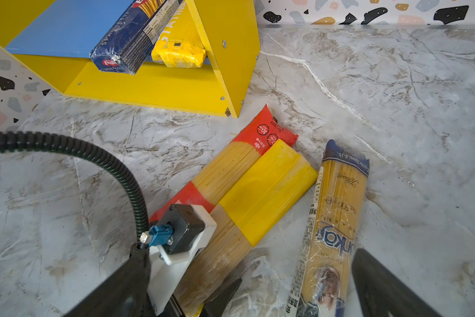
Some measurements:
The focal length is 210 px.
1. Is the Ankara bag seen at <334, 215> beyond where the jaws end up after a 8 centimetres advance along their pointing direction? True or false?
True.
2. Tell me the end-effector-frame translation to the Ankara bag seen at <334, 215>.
0.113 metres right, 0.118 metres down, 0.141 metres forward.
